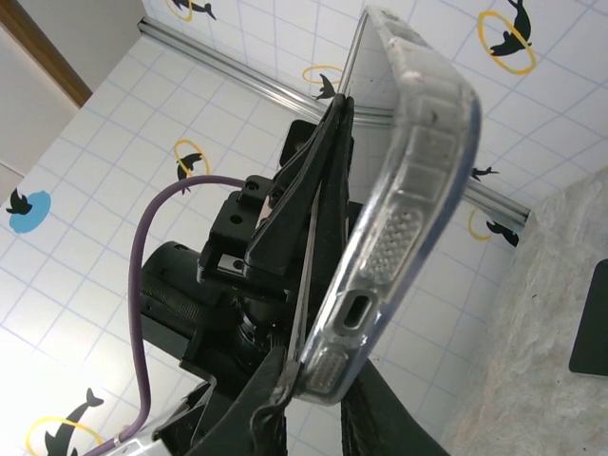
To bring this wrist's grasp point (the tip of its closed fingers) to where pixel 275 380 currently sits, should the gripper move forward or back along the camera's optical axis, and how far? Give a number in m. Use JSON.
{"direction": "back", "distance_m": 0.023}

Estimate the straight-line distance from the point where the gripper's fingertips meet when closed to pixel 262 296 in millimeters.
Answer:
96

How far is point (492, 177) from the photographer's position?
746 millimetres

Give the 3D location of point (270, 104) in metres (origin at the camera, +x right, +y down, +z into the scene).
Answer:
(-0.084, -0.280, 0.836)

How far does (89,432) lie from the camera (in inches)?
25.60

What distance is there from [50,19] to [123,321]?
5.771 ft

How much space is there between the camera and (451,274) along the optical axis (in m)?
0.76

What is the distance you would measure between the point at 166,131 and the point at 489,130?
0.65 m

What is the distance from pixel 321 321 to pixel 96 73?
8.245 feet

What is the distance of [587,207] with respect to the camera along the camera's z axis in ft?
1.83

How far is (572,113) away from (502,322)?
0.34 meters

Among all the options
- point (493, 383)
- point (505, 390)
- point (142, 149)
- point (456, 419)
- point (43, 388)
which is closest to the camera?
point (505, 390)

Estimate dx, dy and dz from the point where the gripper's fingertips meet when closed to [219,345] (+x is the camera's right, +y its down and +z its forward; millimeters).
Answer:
(-66, 50, 175)

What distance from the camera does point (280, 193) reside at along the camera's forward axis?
0.647 ft

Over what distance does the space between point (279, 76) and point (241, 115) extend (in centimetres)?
11.8

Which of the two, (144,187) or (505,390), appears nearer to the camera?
(505,390)

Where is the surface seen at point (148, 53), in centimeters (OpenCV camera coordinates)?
(-36.6, -40.3, 84.8)

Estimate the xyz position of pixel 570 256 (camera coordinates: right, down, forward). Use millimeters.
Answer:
(383, 40, 535)

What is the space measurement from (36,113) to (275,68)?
1.77 metres

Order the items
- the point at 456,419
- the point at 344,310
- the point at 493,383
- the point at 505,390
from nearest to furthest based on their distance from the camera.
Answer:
the point at 344,310 → the point at 505,390 → the point at 493,383 → the point at 456,419

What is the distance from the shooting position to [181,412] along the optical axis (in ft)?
0.86

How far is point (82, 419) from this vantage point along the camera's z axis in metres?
0.66

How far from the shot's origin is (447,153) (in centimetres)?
5.2

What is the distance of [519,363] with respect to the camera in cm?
52.2

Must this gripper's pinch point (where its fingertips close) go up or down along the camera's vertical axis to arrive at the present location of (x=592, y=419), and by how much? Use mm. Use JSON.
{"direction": "down", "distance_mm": 157}

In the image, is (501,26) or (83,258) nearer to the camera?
(501,26)
